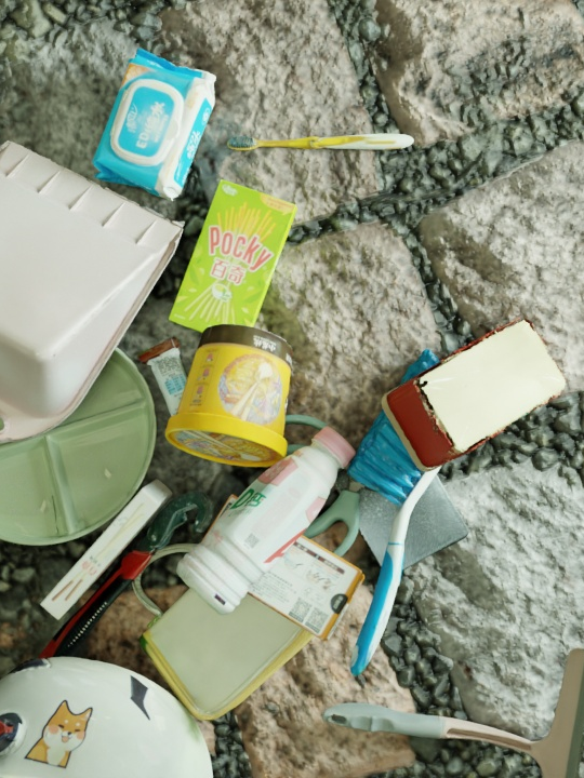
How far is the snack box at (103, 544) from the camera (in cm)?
100.6
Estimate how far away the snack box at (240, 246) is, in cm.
102.4
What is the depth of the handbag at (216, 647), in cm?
101.2
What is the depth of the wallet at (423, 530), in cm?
100.2
